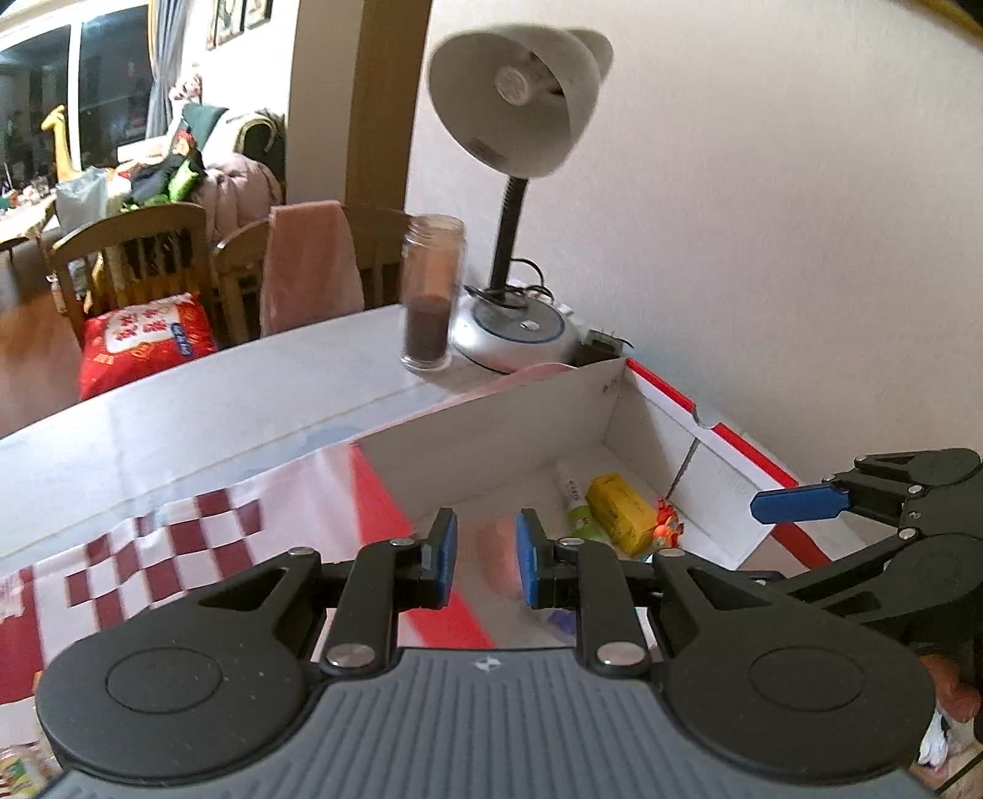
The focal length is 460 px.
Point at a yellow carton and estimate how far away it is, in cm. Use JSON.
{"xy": [630, 520], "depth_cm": 36.2}
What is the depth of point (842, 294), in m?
0.437
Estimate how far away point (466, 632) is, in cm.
21.1
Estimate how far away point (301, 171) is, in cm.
165.5
